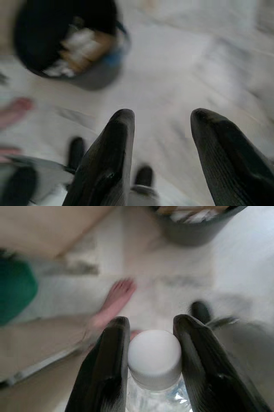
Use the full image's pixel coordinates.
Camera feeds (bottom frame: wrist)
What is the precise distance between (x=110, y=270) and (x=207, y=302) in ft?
1.23

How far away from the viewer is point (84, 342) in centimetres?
55.7

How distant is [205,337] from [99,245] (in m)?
0.69

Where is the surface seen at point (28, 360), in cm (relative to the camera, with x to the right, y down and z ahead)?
(-25.6, 12.1, 39.6)

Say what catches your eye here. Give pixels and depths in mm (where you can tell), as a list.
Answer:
- bin [198, 224]
- white cap [154, 359]: 80 mm

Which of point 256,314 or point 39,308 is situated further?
point 39,308

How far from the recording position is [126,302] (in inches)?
25.20

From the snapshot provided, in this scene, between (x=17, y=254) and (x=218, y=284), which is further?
(x=17, y=254)

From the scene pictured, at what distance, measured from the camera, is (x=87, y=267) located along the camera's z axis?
0.72 m

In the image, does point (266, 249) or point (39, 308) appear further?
point (39, 308)

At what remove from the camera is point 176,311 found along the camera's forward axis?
0.60 m

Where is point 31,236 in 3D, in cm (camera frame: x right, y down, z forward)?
(-29.7, -19.8, 47.3)

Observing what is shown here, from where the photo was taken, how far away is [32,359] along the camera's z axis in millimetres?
405

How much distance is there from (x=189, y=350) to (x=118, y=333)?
3.1 cm

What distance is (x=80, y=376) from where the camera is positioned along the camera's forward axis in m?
0.06

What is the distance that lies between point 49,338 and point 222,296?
0.53 metres

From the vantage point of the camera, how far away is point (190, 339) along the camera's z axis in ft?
0.24

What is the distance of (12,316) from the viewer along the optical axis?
852mm
